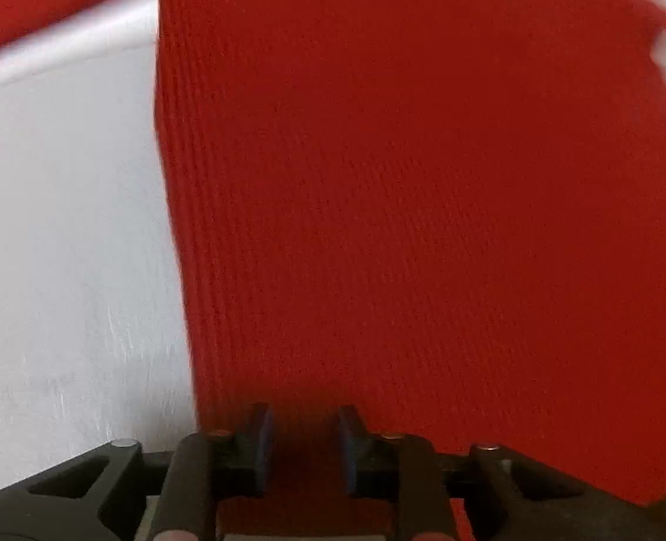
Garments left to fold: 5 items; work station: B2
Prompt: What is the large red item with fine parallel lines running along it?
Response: It is a piece of ribbed fabric, possibly part of a garment.

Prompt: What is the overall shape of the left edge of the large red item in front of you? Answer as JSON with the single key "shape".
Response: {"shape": "nearly straight with a slight bend"}

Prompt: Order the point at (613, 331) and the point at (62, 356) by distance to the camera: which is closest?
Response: point at (62, 356)

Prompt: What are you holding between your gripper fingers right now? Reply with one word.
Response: Nothing

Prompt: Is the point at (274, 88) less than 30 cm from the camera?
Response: yes

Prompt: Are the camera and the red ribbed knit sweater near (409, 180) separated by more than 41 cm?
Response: no

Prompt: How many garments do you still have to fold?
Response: There are 5 items left to fold.

